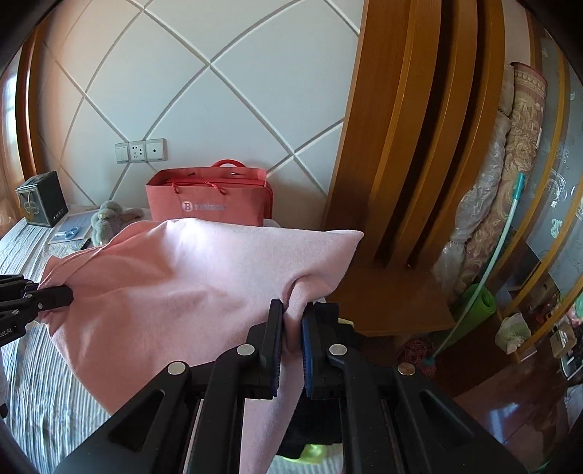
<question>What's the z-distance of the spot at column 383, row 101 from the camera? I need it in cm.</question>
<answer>About 46.7 centimetres from the camera.</answer>
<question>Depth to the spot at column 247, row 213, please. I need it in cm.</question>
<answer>The spot at column 247, row 213 sits about 46.2 centimetres away.</answer>
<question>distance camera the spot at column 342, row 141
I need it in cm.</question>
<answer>56.5 centimetres or so.</answer>
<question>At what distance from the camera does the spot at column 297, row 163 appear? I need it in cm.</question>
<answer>Looks like 70.7 centimetres.</answer>
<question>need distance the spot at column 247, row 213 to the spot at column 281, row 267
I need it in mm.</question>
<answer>Straight line: 365 millimetres.</answer>
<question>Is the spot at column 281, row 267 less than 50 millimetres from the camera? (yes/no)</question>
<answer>no</answer>
